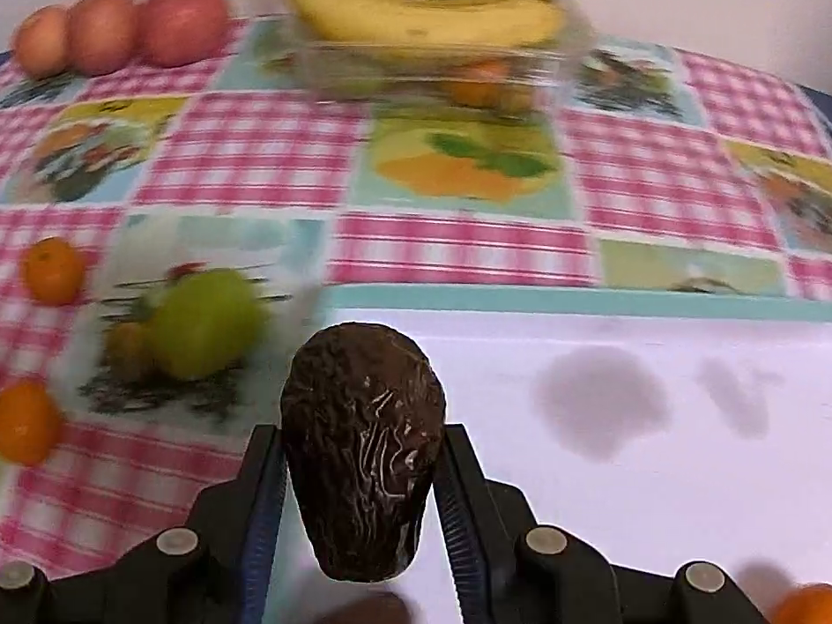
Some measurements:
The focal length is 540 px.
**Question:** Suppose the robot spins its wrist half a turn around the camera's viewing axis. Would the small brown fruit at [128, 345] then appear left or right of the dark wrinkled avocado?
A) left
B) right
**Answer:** B)

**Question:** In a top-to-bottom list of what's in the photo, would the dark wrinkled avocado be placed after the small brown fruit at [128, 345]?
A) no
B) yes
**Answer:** B)

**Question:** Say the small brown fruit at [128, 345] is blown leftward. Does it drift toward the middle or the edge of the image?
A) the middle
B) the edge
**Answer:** B)

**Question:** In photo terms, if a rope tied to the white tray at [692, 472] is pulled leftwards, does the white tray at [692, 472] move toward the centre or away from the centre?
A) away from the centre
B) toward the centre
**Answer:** B)

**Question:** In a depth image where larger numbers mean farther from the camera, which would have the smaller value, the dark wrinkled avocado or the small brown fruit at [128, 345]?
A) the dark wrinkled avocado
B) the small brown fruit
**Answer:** A)

